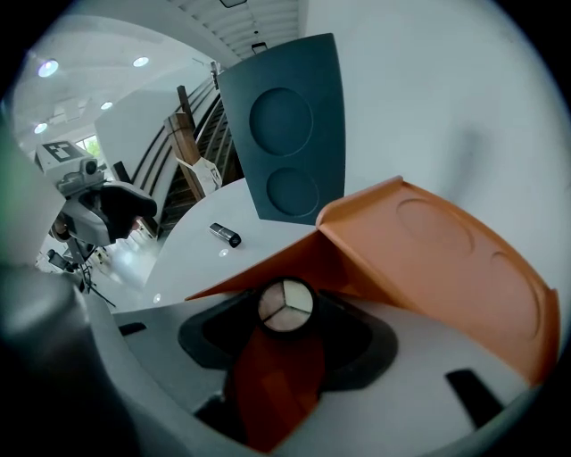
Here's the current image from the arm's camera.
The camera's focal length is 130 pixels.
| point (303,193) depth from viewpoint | 7.3 inches |
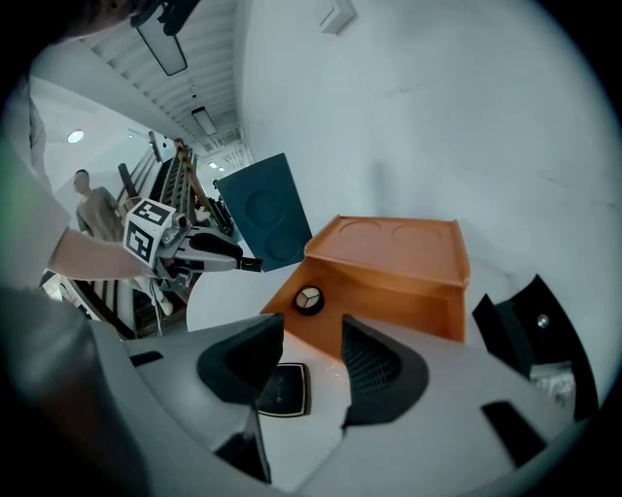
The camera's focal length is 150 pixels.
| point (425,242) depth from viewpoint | 7.5 inches |
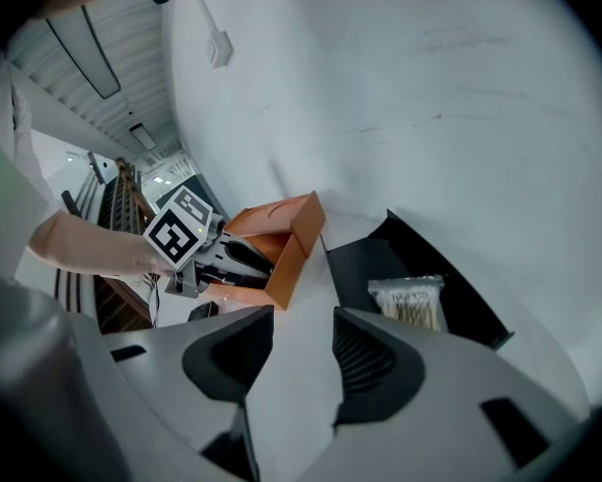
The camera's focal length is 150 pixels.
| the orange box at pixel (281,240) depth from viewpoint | 12.2 inches |
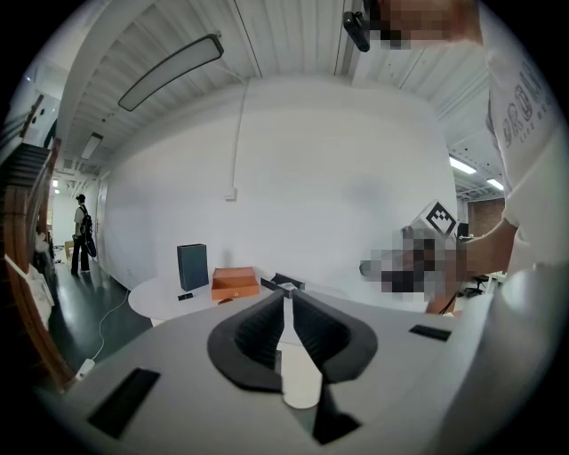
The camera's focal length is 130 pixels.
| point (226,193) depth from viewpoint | 34.7 inches |
